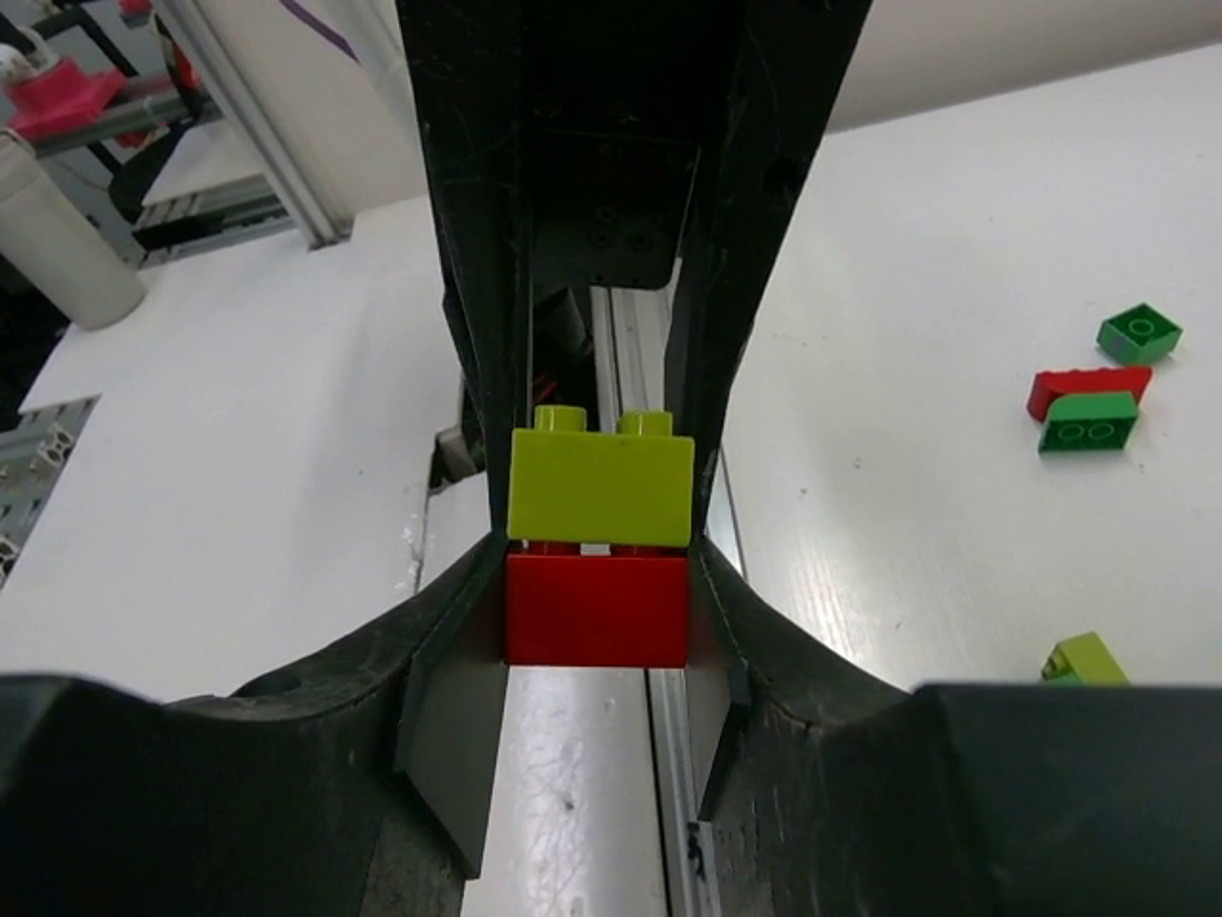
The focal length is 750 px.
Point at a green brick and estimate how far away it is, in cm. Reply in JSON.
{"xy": [1138, 333], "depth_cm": 46.9}
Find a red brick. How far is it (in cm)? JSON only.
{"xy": [596, 608], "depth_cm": 13.0}
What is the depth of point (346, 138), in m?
0.741
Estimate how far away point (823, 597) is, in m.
0.433
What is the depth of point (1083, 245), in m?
0.554
